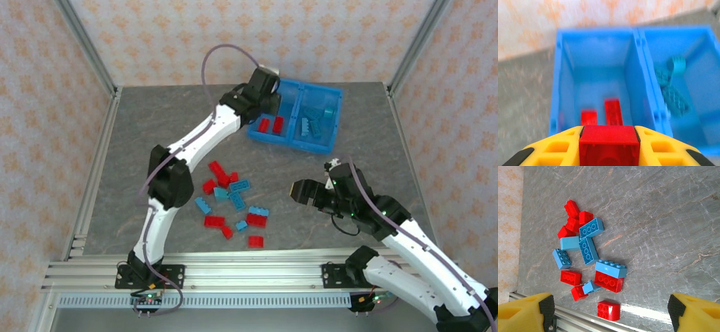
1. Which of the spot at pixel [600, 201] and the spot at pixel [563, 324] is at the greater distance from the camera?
The spot at pixel [563, 324].
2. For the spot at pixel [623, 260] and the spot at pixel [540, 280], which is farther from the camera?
The spot at pixel [540, 280].
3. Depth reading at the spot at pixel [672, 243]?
23.9 centimeters.
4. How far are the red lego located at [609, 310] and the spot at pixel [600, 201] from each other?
26.2 centimeters.
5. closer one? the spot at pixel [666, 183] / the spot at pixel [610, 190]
The spot at pixel [666, 183].
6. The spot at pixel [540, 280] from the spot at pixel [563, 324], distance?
18.9 centimeters.
